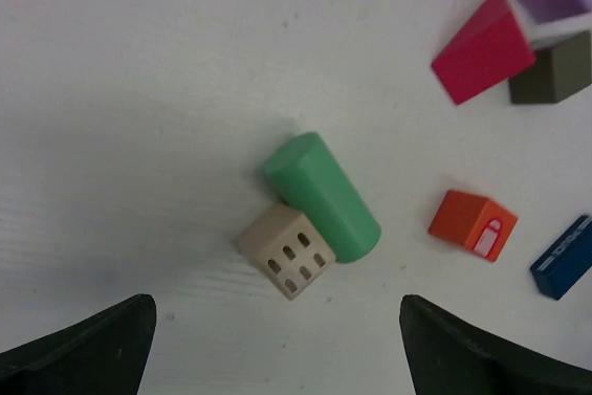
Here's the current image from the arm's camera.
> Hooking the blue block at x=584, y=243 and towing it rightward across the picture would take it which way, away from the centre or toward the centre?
away from the centre
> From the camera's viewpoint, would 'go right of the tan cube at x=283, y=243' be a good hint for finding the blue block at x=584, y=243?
yes
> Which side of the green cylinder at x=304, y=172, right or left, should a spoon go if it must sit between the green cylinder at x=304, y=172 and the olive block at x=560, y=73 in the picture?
right
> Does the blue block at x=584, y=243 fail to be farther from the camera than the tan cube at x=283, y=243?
no
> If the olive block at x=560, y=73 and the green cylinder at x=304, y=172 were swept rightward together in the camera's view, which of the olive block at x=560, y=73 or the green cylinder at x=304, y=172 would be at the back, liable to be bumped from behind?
the green cylinder
